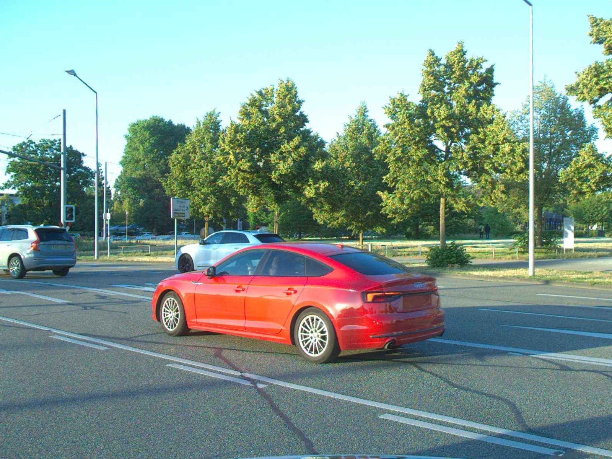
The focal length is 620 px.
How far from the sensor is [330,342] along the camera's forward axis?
23.5ft

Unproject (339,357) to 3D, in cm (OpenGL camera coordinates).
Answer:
(38, -141, -716)

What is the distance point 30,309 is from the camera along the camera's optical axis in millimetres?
12421

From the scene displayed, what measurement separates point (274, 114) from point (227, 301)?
25112 millimetres

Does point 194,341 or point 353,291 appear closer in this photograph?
point 353,291

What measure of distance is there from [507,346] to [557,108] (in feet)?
85.6

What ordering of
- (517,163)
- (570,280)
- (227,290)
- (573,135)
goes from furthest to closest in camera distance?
1. (573,135)
2. (517,163)
3. (570,280)
4. (227,290)

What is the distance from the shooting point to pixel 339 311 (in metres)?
7.11

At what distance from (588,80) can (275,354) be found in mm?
16664

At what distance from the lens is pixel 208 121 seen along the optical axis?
45.5 m

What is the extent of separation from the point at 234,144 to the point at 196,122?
14582 mm

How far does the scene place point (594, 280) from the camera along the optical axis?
1929cm

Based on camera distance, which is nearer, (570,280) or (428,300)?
(428,300)

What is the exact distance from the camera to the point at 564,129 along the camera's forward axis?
101ft

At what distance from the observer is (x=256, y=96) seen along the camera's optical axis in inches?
1361

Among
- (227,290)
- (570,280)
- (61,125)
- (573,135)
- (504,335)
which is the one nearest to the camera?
(227,290)

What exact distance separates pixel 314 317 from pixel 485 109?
20133 mm

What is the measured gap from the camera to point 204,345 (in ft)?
27.6

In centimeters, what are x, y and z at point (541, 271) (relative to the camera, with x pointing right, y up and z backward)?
(927, -159, -2408)

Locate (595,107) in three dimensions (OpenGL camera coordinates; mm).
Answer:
(10139, 4067, -21300)

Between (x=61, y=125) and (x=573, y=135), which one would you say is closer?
(x=573, y=135)

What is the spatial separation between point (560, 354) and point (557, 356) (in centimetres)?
13

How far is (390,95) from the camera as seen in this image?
25.2m
